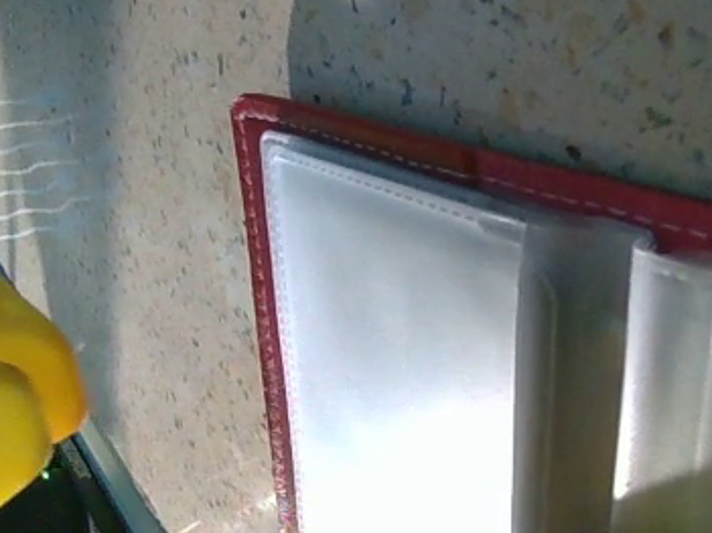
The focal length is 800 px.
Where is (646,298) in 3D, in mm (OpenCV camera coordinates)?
(26, 3, 70)

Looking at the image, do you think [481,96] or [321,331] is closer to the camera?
[481,96]

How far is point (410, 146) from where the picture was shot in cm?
10.2

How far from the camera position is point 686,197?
0.07m

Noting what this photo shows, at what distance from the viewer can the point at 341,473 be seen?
0.13m

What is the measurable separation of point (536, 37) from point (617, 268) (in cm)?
2.7

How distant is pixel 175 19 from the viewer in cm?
16.6

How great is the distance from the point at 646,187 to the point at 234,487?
0.17 meters

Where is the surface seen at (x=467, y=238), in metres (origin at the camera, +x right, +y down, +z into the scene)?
(0.012, -0.003, 0.087)

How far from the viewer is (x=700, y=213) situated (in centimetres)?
6.9

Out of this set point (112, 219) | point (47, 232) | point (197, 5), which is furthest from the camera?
point (47, 232)

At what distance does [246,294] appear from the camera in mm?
171

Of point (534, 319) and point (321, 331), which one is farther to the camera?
point (321, 331)

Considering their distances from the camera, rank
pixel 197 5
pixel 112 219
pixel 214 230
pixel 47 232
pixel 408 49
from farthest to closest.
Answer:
pixel 47 232 > pixel 112 219 > pixel 214 230 > pixel 197 5 > pixel 408 49

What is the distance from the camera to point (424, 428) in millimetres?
104

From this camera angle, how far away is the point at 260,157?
0.14 meters

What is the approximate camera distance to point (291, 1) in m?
0.12

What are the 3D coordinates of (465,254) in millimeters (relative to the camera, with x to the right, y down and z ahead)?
(12, -1, 88)

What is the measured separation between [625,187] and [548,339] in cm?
1.8

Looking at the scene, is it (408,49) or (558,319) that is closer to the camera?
(558,319)

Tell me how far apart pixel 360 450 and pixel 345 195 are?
0.132 feet

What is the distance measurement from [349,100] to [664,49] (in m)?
0.06
